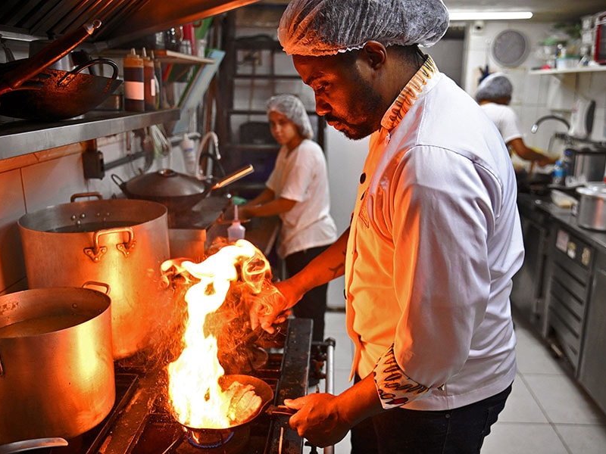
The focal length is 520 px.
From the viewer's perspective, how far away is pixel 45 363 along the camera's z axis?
946 mm

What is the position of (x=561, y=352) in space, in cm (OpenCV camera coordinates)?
(165, 81, 327)

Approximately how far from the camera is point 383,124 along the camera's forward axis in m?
1.10

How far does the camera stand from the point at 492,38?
478 cm

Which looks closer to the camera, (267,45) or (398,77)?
(398,77)

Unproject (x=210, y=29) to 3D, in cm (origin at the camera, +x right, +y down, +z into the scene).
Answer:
(-76, -162, 425)

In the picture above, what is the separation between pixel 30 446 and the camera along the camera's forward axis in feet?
2.81

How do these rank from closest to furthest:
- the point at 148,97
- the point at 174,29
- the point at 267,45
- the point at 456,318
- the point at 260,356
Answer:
the point at 456,318, the point at 260,356, the point at 148,97, the point at 174,29, the point at 267,45

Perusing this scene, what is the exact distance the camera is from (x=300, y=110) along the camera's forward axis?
316 cm

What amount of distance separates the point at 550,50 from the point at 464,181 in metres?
4.26

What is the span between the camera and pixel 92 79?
1127mm

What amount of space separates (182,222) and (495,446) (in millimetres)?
1881

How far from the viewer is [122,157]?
2.36 meters

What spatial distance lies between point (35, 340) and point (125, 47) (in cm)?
134

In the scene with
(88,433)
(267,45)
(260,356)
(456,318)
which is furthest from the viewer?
(267,45)

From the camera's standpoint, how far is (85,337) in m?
1.00

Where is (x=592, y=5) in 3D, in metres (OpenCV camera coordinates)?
(2.20, -1.68, 3.89)

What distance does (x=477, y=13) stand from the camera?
4.20 meters

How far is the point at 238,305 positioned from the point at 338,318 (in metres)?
2.57

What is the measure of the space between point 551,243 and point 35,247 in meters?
3.16

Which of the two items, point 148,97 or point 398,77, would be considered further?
point 148,97

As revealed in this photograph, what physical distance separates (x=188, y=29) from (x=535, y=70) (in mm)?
3235

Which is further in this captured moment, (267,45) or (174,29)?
(267,45)
